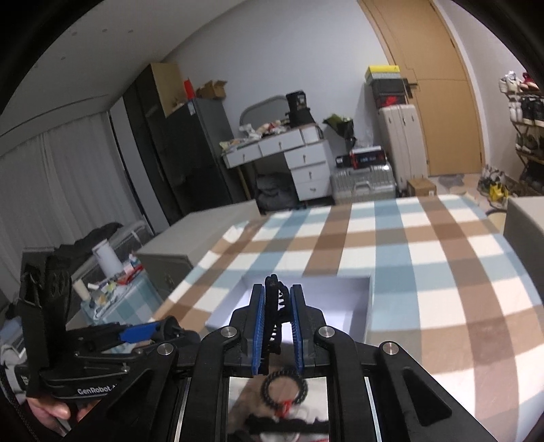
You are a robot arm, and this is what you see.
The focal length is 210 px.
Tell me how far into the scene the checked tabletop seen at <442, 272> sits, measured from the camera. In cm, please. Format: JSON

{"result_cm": 24.0}

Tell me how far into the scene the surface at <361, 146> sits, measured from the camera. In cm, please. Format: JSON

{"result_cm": 151.8}

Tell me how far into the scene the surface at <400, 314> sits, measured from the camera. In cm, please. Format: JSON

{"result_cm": 21.8}

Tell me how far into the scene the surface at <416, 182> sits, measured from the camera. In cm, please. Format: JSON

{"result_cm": 125.1}

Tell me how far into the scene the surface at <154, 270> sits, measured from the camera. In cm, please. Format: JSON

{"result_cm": 68.1}

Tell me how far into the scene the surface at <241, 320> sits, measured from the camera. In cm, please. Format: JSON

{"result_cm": 8.3}

